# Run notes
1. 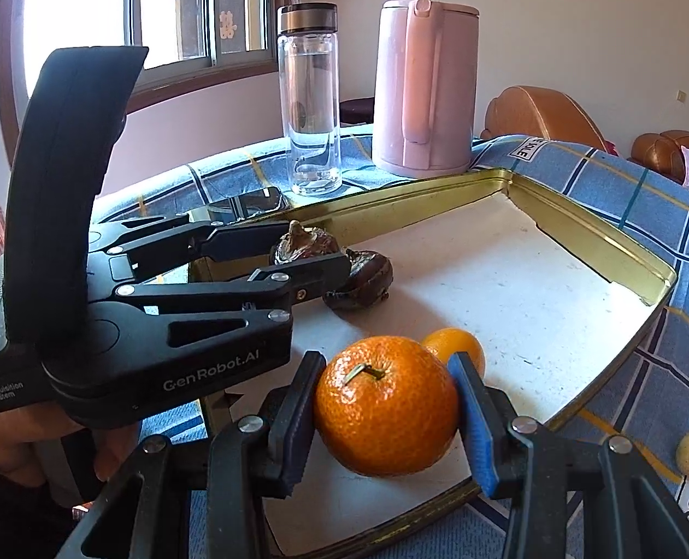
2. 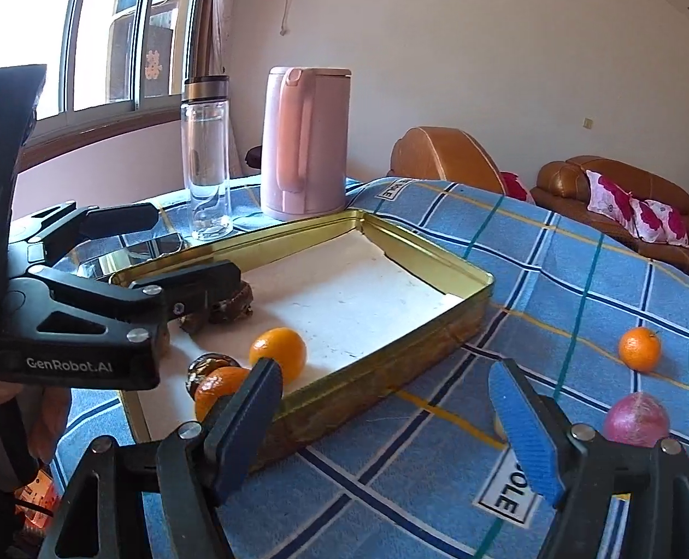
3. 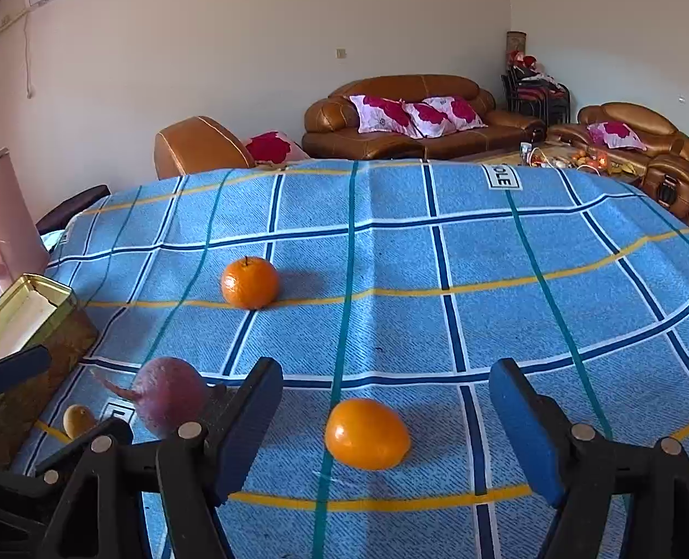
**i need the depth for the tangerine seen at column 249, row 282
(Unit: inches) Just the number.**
10.1

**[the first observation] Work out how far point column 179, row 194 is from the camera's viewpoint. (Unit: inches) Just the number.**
14.6

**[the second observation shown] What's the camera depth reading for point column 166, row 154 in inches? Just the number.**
61.6

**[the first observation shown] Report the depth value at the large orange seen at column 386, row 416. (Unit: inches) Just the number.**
3.2

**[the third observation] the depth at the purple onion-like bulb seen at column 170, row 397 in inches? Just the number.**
5.9

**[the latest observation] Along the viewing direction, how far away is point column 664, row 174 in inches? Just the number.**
64.9

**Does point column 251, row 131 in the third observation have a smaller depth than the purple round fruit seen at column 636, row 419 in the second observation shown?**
no

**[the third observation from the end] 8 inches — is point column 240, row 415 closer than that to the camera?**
yes

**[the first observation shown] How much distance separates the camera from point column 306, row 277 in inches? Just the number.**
5.8

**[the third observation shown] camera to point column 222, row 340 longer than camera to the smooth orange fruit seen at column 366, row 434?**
yes

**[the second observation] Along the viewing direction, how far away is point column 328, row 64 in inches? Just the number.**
82.7

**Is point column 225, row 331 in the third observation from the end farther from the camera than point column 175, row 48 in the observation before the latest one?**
no

